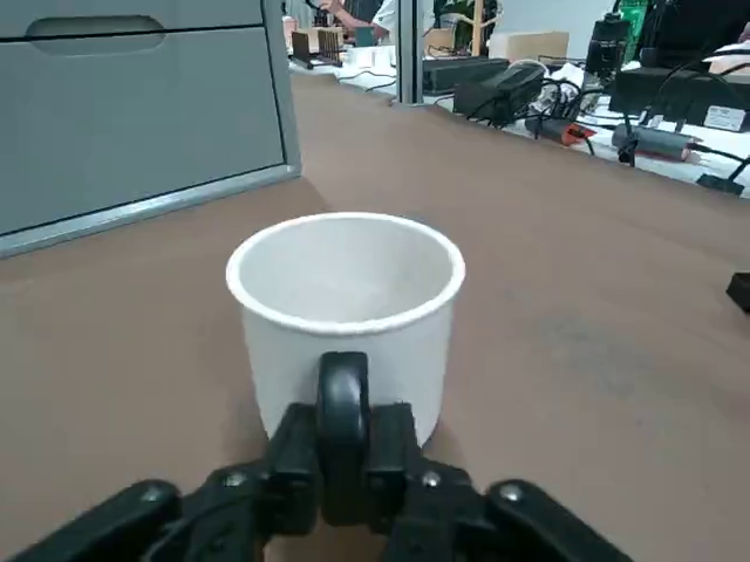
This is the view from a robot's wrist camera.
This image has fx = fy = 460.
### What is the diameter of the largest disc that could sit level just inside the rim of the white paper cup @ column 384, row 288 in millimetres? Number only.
88

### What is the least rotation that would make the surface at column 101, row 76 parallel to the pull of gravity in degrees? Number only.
1

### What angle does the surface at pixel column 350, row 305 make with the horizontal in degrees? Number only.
74

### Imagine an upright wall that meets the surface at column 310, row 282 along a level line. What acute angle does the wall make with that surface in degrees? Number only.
14

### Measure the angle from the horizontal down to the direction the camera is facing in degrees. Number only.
31

